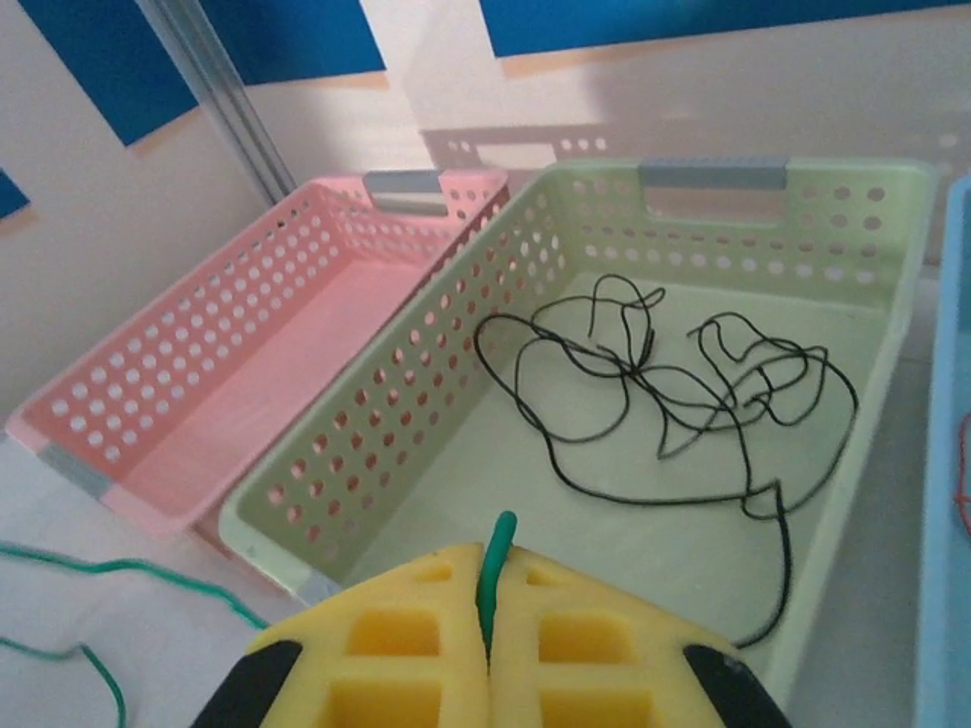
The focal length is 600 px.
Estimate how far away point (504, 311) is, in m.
0.366
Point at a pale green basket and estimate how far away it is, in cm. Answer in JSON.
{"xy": [405, 458], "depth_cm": 32.0}
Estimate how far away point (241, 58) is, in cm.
63.6
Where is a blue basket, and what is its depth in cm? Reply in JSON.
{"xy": [942, 704], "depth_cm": 12.8}
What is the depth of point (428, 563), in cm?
8.3
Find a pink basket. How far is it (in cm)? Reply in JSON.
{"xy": [163, 416], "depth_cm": 42.9}
